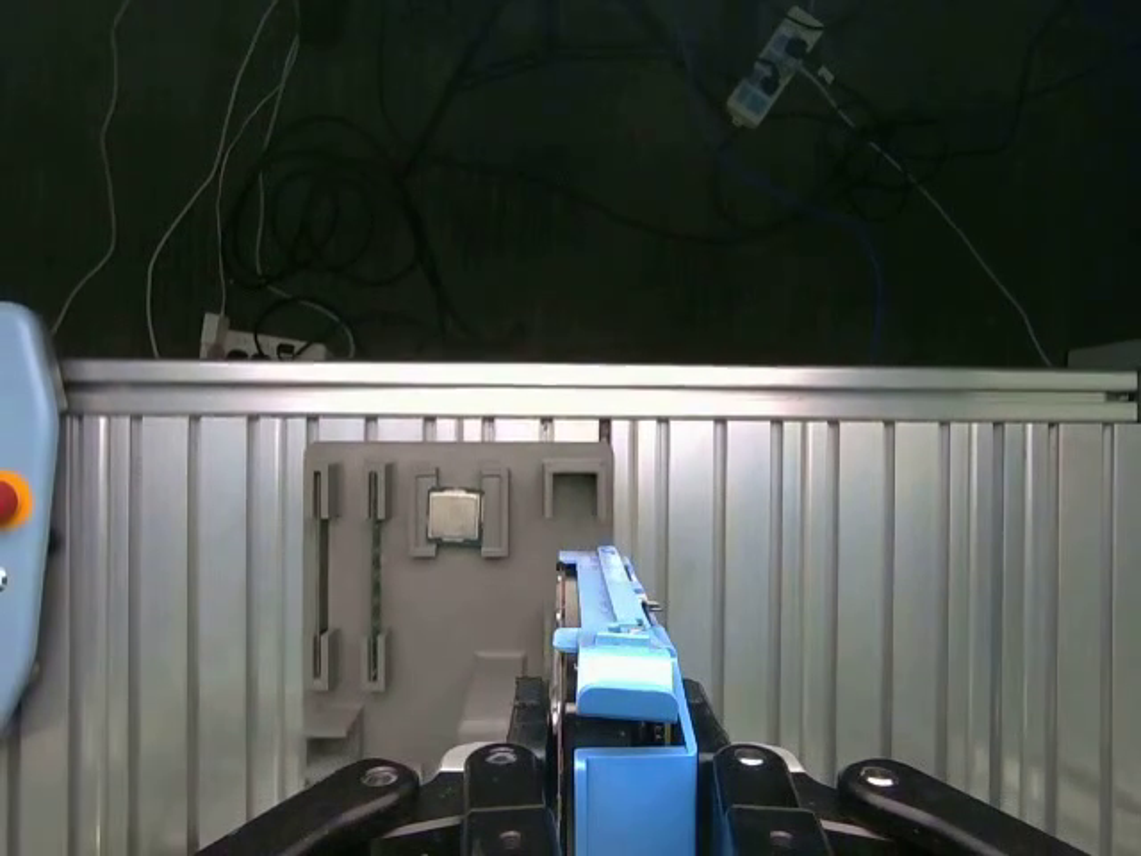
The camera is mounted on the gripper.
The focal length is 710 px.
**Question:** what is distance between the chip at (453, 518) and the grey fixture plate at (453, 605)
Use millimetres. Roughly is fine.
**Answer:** about 61mm

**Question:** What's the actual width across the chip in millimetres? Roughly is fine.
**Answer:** about 34mm

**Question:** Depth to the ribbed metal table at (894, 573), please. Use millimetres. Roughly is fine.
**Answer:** about 488mm

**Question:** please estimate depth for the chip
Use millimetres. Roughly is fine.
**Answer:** about 459mm

